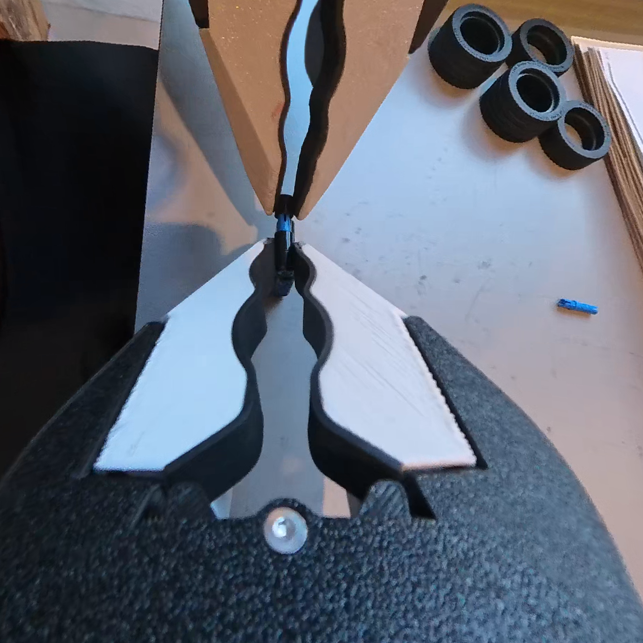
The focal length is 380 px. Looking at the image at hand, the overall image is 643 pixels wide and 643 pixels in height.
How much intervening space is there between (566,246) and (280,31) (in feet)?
0.725

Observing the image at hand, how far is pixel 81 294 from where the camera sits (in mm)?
236

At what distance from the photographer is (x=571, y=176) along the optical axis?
257mm

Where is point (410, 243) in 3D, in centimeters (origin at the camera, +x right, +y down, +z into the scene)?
(4.8, -4.5, 21.3)

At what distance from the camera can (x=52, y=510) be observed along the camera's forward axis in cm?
5.7

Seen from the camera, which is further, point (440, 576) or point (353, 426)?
point (353, 426)

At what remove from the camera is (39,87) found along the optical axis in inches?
9.59

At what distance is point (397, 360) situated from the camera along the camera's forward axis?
0.287ft

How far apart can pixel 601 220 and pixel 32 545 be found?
1.035 ft

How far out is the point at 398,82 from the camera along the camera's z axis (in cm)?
22.7

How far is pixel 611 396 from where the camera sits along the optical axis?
0.238 metres

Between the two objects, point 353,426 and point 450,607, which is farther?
point 353,426

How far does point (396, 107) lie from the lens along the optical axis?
22.4cm

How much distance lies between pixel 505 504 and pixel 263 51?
11.8cm

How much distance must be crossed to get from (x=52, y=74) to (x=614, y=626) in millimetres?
373

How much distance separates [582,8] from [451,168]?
19.8 cm

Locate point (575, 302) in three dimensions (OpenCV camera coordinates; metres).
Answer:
(0.144, -0.013, 0.235)

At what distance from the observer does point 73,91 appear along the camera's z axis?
0.819 ft

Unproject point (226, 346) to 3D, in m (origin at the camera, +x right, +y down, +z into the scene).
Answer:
(-0.022, 0.005, 0.087)

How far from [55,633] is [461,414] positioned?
67 millimetres
